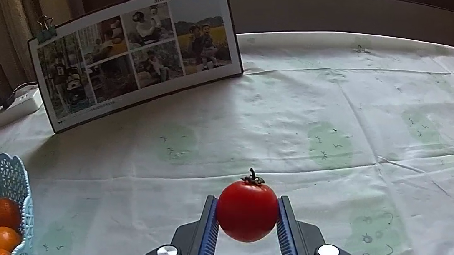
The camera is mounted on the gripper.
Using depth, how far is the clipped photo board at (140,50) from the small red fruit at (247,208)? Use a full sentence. Measured in 3D, the distance from the clipped photo board at (140,50) to the small red fruit at (247,208) is 28.6cm.
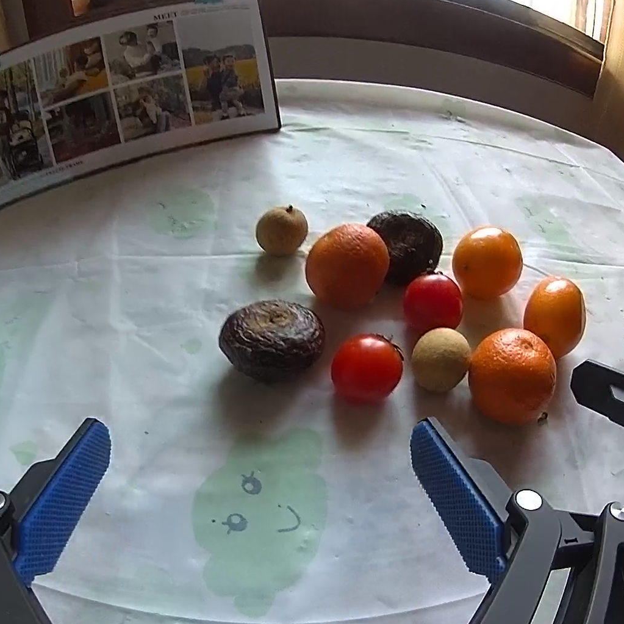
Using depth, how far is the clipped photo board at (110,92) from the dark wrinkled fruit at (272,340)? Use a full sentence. Measured in 3D, the distance from the clipped photo board at (110,92) to the dark wrinkled fruit at (272,340) is 27.3cm.
